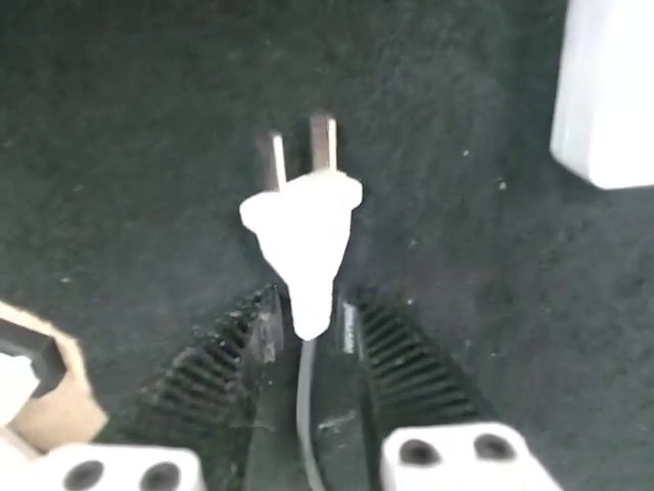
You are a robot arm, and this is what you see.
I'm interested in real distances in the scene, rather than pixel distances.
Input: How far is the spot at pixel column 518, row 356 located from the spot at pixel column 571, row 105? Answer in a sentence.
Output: I get 7.0 cm.
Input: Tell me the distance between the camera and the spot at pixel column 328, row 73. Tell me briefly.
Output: Depth: 9.6 cm.
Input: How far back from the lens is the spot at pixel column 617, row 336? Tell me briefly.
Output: Around 12.7 cm.
